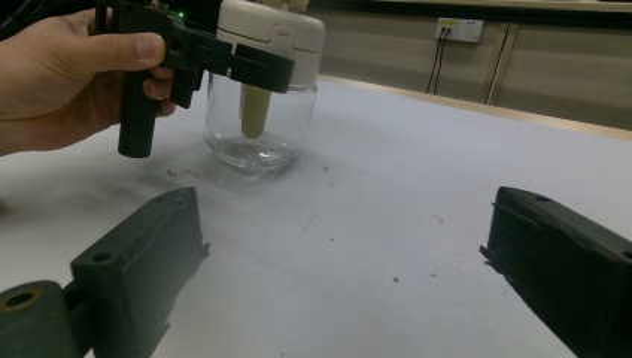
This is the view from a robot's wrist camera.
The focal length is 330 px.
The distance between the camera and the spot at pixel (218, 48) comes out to 190 millimeters.
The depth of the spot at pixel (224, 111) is 234 millimeters.
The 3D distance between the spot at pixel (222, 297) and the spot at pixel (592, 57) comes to 1482 millimeters.
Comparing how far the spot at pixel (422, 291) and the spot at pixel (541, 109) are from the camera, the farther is the spot at pixel (541, 109).
